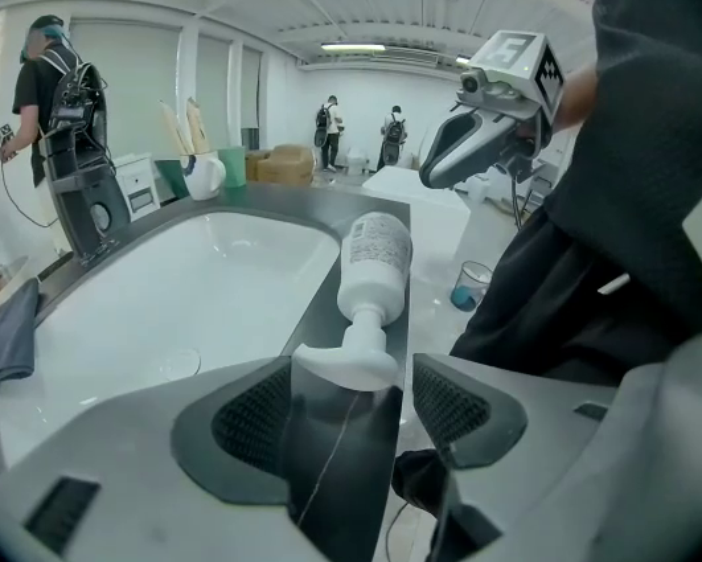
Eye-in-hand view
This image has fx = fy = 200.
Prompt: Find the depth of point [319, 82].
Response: I'd estimate 2.91 m.

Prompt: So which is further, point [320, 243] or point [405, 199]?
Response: It's point [405, 199].

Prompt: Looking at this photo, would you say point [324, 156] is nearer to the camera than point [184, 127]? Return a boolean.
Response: false

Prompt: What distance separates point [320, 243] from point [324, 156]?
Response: Approximately 4.20 m.

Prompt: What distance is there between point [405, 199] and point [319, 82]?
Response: It's about 4.01 m.

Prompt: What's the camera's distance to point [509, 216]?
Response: Around 3.23 m.

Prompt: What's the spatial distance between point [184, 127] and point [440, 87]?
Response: Close to 4.51 m.

